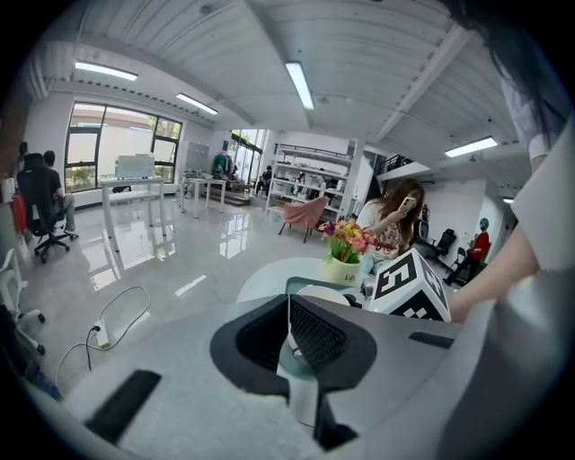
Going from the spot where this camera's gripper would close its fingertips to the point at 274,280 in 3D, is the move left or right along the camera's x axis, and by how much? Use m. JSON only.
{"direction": "left", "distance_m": 0.042}

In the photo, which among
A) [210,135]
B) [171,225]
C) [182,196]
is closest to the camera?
[171,225]

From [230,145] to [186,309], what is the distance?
574.2cm

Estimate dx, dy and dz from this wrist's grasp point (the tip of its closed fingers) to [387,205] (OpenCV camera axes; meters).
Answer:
(0.705, -0.221, 0.725)

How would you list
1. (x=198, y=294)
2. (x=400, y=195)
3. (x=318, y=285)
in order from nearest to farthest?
(x=318, y=285), (x=400, y=195), (x=198, y=294)

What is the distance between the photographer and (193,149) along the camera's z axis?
11.403 ft

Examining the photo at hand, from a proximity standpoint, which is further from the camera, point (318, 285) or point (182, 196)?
point (182, 196)

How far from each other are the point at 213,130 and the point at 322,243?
555.7cm

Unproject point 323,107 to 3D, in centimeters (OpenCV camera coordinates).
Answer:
(80.6, -269.0, 236.3)

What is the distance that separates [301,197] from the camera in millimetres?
3593

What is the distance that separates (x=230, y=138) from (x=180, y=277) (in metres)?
5.524

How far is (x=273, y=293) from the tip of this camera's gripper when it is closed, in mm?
214

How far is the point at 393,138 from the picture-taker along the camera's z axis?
2623 millimetres

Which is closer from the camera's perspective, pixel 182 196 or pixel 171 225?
pixel 171 225

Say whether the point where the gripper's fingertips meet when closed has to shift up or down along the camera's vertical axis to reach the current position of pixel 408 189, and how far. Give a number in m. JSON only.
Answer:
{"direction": "up", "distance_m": 0.325}

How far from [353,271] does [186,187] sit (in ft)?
10.360

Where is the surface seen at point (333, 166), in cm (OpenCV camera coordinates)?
(125.6, -168.8, 340.2)

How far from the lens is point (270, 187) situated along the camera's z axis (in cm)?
347.5

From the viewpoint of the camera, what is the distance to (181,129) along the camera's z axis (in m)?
3.198

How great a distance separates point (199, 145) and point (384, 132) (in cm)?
531.3

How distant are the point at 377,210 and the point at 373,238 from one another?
2.191 feet

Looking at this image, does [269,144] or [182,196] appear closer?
[182,196]

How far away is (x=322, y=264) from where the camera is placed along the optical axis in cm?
45.5

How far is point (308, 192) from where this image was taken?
357.8 cm

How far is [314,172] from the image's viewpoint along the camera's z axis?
316.7cm

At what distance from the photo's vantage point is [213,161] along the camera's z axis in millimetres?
4722

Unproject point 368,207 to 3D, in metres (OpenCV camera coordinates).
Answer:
(0.616, -0.158, 0.936)
